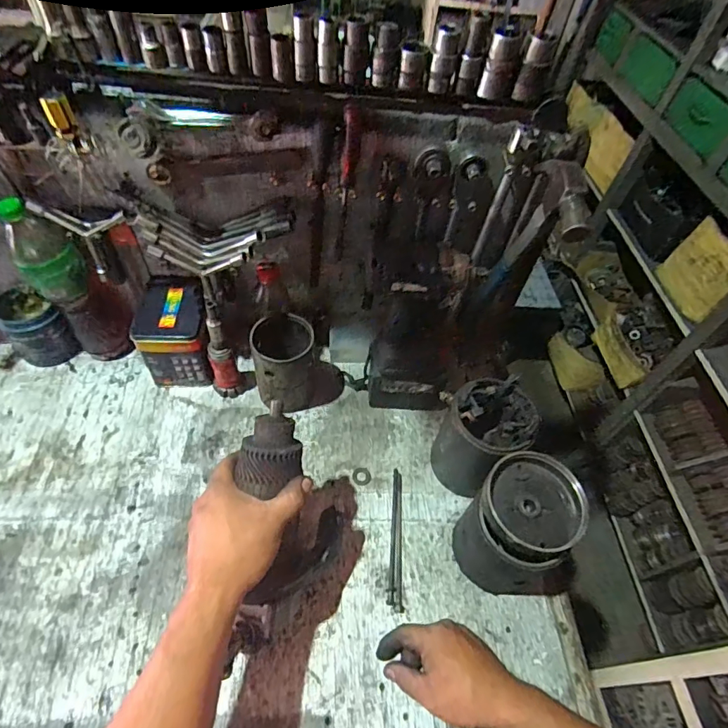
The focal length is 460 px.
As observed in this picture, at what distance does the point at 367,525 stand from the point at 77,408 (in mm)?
480

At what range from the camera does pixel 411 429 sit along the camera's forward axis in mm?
727

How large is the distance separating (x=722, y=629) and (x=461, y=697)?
1.156 m

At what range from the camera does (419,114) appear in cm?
52.6

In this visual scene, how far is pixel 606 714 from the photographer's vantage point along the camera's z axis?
3.981 ft

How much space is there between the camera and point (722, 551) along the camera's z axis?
1.116 metres

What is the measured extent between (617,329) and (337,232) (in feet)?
3.869

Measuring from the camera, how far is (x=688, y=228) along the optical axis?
3.999ft

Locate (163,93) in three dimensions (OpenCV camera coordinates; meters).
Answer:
(-0.223, -0.301, 0.508)

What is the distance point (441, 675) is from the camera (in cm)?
46.2

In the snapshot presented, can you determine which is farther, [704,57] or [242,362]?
[704,57]

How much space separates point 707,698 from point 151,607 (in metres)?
1.076

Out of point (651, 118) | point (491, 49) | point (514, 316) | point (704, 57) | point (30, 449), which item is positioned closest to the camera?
point (491, 49)

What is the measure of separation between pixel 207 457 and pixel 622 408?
4.317ft

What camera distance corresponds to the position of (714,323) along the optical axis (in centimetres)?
114.5

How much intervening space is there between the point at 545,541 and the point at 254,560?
0.321 m

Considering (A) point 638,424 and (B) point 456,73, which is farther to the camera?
(A) point 638,424

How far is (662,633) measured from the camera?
53.04 inches

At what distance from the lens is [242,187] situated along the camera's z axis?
0.598 metres

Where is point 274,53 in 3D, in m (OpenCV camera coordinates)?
(-0.093, -0.323, 0.475)

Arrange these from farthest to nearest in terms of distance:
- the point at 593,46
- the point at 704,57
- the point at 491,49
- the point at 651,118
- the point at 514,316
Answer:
the point at 514,316, the point at 593,46, the point at 651,118, the point at 704,57, the point at 491,49

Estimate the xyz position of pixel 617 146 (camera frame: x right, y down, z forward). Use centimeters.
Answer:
(82.9, -70.9, 149.0)
